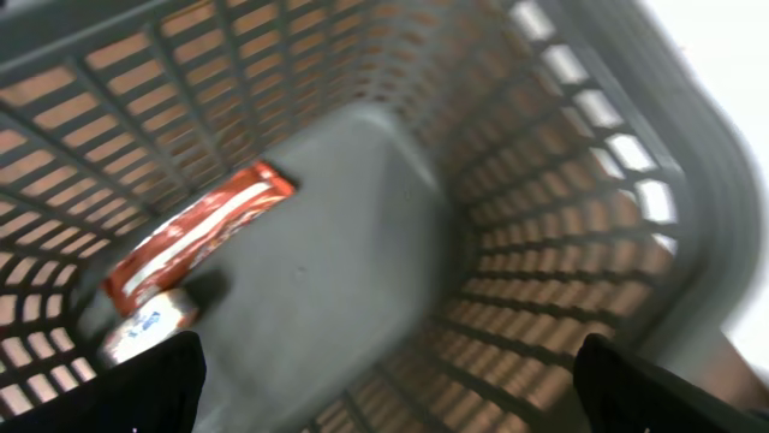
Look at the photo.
object length the red wrapper - 7 inches
